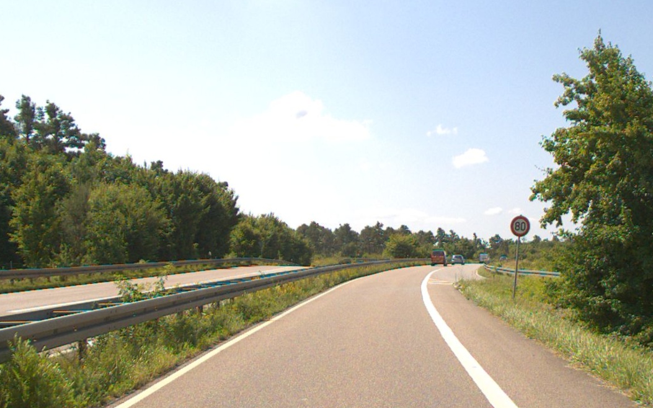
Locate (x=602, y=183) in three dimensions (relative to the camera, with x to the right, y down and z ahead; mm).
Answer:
(6090, -434, 21862)

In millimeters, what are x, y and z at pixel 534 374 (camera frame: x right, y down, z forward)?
(2685, 2098, 12763)

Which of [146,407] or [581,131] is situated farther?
[581,131]

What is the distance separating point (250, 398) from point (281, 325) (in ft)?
33.5

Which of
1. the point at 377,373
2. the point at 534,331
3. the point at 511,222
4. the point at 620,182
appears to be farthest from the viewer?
the point at 511,222

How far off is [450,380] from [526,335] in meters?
7.26

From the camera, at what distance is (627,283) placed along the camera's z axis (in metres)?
20.2

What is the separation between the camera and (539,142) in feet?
77.4

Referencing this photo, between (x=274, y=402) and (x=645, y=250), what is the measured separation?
1208cm

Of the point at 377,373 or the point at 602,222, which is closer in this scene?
the point at 377,373

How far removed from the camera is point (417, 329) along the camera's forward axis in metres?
20.0

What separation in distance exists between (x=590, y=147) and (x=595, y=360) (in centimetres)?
875

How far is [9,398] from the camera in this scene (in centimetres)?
877

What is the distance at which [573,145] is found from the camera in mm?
22591

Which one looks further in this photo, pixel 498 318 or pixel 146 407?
pixel 498 318

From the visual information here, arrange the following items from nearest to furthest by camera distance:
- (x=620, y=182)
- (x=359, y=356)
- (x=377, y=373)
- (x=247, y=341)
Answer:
(x=377, y=373)
(x=359, y=356)
(x=247, y=341)
(x=620, y=182)

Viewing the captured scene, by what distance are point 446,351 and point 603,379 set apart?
3.68 m

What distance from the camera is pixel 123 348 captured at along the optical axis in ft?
42.4

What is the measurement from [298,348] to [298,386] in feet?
14.2

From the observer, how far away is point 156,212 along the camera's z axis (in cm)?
7579

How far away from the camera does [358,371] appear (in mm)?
12933

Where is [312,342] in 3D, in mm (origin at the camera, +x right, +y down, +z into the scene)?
(-231, 2235, 16912)

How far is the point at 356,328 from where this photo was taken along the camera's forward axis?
65.7 ft
